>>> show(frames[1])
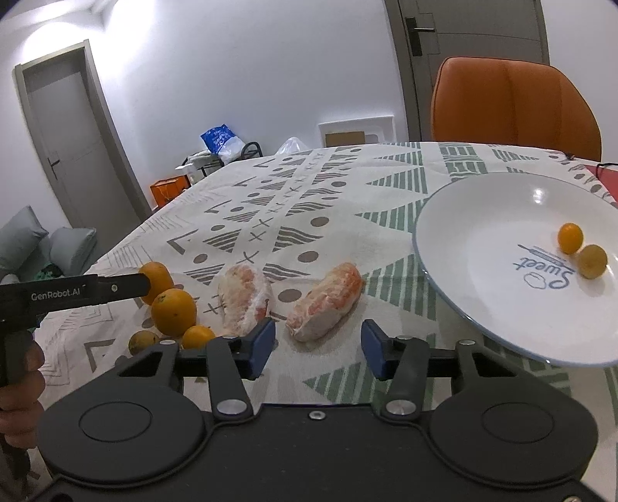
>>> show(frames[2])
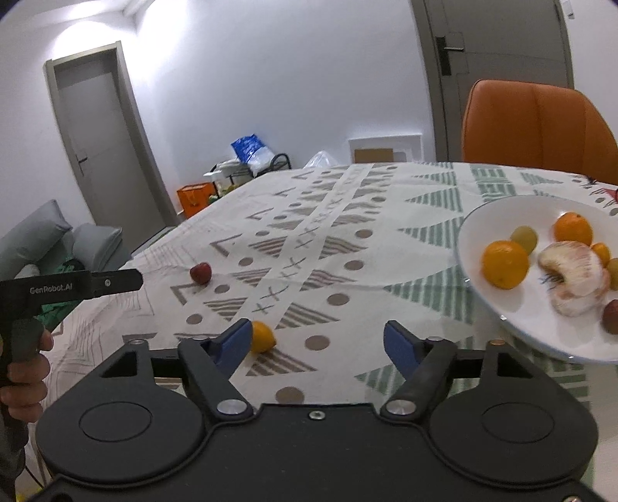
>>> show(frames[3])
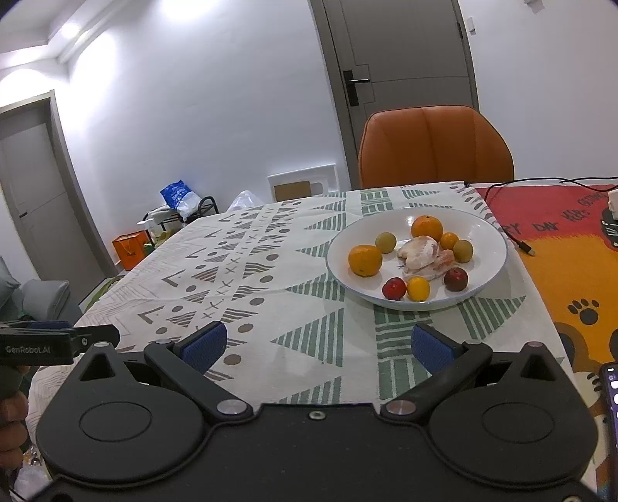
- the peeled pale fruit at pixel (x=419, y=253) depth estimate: 285 mm.
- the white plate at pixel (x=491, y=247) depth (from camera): 286 mm.
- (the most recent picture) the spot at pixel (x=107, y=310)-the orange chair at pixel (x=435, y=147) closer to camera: The spot at pixel (x=107, y=310).
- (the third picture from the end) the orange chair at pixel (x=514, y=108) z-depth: 526 mm.
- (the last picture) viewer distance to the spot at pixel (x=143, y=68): 1550 mm.
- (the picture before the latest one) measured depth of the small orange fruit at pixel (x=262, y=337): 197 mm.
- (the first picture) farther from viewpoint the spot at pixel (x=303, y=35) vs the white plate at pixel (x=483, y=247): The spot at pixel (x=303, y=35).
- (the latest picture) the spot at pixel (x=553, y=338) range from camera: 182 mm.
